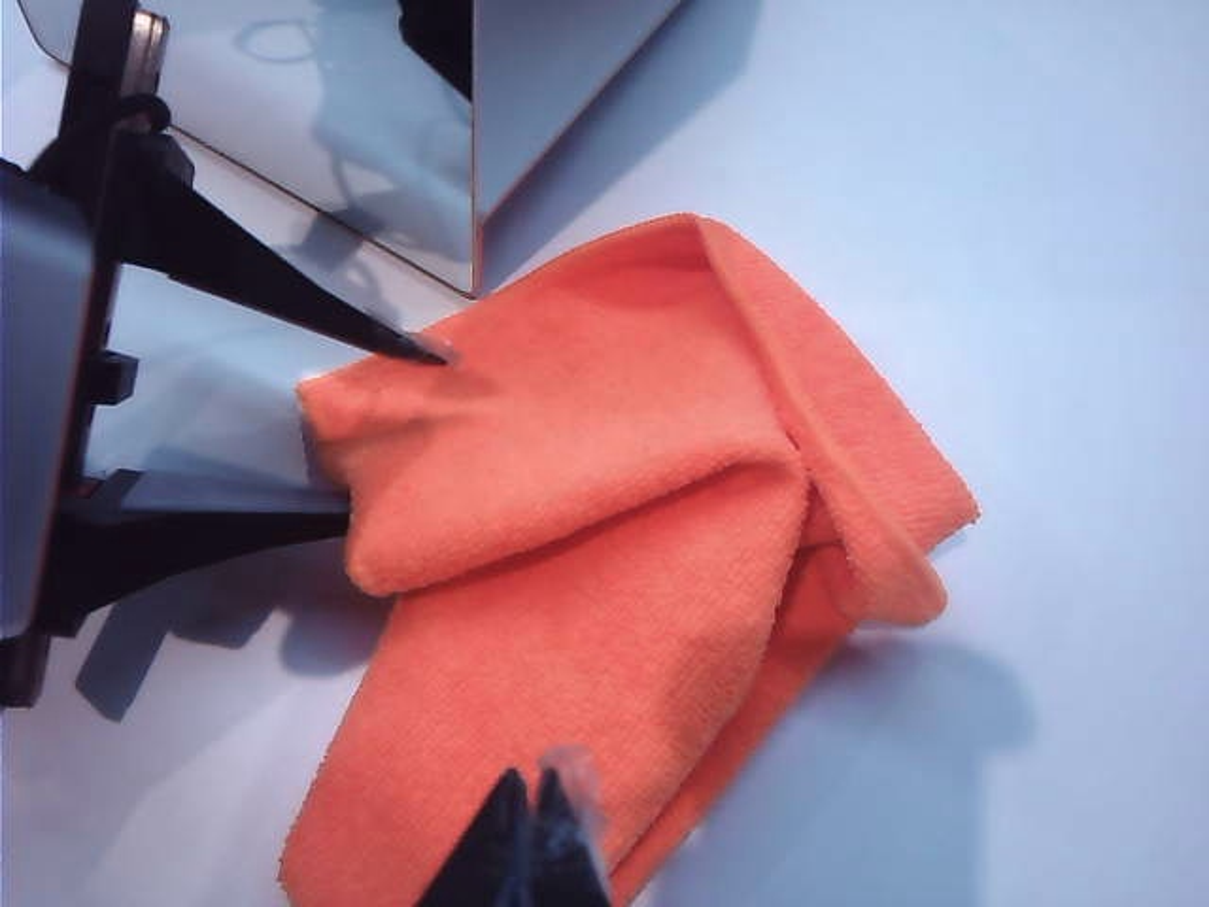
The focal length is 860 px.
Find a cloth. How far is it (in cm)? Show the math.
Location: (624, 548)
Endpoints: (312, 785), (823, 310)
Apparent span = √((823 - 312)² + (785 - 310)²) = 698 px
Actual span ≈ 18.2 cm
Depth = focal length × actual span / apparent span = 860 × 18.2 / 698 = 22.4 cm
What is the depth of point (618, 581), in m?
0.22
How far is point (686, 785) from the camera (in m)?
0.23
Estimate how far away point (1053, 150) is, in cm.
29.8
